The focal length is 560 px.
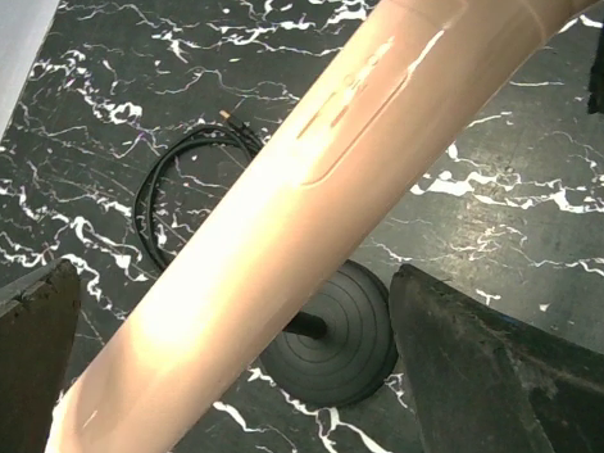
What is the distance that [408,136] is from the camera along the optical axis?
118mm

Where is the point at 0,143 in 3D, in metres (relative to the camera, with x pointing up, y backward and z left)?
(0.102, -0.638, 0.369)

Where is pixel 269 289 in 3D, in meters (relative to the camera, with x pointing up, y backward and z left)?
(-0.014, -0.121, 0.007)

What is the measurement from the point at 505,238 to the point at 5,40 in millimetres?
601

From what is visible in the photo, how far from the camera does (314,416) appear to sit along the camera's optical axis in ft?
1.398

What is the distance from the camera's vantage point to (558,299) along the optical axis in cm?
38.3

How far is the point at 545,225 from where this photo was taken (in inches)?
15.55

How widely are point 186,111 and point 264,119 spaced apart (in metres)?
0.090

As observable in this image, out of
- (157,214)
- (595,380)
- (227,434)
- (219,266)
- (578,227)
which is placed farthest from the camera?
(157,214)

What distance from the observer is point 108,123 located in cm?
57.4

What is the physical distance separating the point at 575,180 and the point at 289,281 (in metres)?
0.333

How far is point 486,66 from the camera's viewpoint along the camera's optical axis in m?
0.116

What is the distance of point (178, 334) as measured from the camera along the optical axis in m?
0.122

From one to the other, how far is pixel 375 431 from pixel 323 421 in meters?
0.039

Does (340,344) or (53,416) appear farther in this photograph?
(340,344)

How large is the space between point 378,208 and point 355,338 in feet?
0.968

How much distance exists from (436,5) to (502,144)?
32.4cm

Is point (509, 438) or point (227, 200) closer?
point (509, 438)

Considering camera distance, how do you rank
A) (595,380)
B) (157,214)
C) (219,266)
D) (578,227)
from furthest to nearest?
(157,214)
(578,227)
(219,266)
(595,380)

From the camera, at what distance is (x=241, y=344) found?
125 millimetres

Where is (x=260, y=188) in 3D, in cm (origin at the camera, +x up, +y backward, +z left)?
(0.9, -12.3, 0.9)

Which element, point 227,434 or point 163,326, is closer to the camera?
point 163,326

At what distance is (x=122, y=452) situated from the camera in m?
0.124
